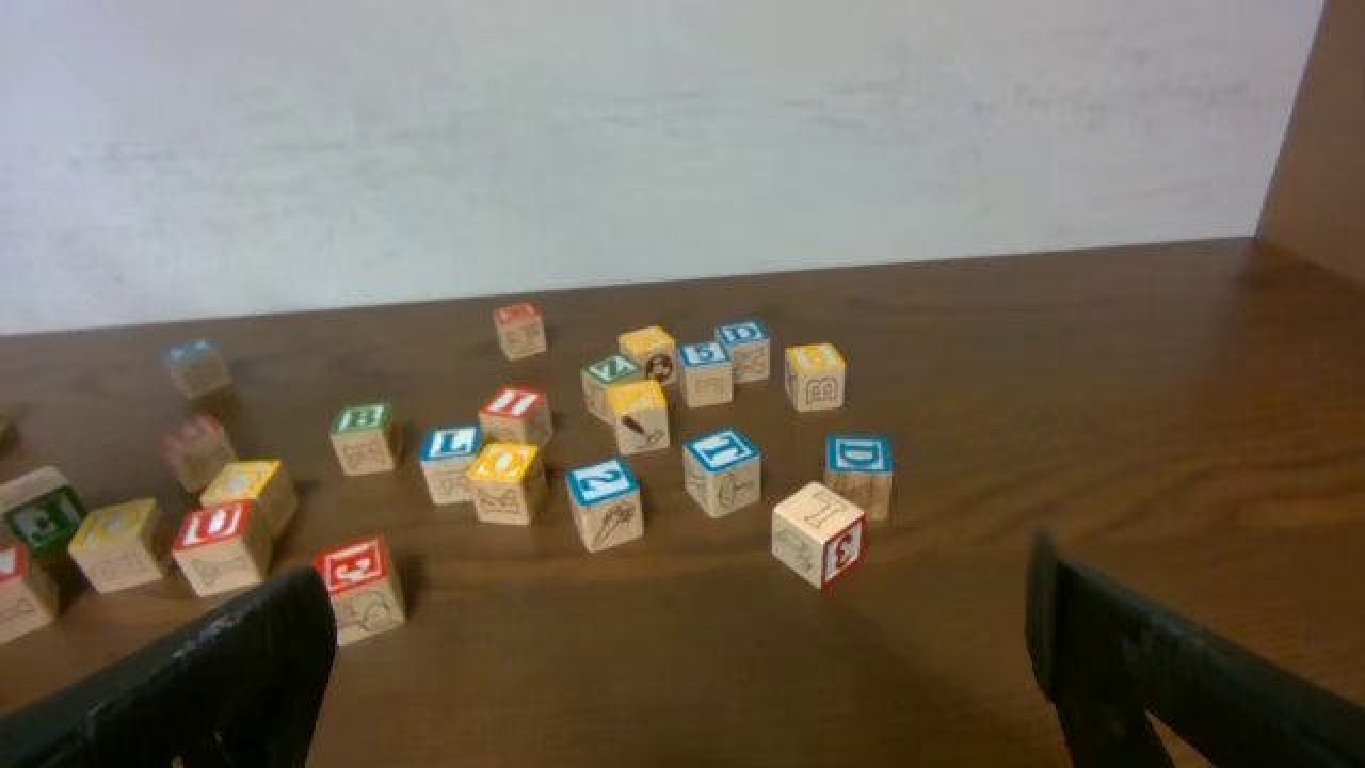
how wide would u say the blue-faced cube at (721,466) is 4.0 centimeters
